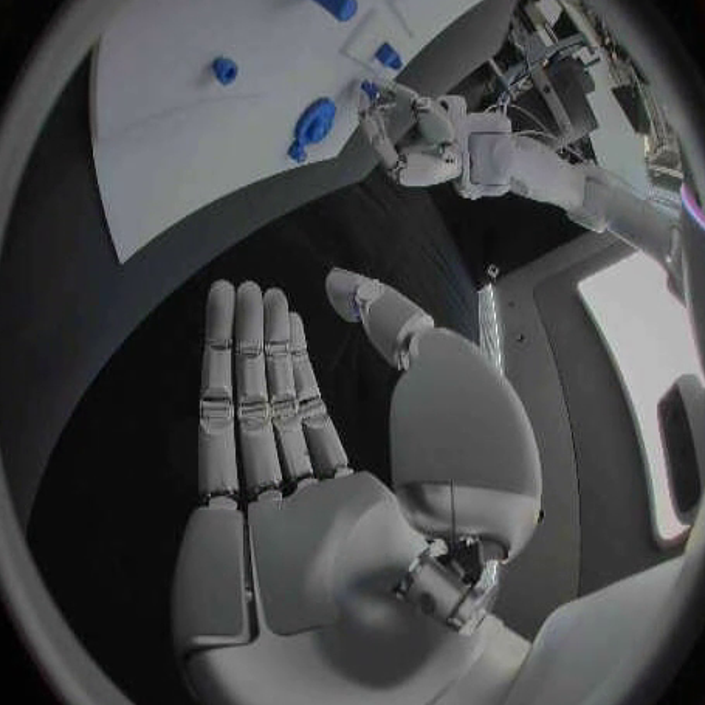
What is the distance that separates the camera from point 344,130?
294 mm

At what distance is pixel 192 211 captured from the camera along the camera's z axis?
176 millimetres

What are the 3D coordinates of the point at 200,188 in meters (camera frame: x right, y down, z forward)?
(-0.160, -0.139, 0.158)

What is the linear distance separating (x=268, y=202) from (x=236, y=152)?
18.6 cm

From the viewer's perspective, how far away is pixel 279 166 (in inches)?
9.74

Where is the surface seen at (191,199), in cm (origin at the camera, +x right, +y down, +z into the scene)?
(-17.1, -13.0, 15.8)

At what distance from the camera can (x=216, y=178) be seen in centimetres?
16.7

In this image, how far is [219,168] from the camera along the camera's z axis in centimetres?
15.8

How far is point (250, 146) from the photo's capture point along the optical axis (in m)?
0.17

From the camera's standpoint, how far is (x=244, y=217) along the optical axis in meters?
0.30

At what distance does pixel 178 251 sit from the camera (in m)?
0.21

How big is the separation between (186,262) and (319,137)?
238mm

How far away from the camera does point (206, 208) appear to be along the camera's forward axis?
20.3 centimetres

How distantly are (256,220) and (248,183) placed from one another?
13.5cm

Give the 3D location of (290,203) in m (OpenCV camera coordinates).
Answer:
(-0.141, -0.271, 0.416)
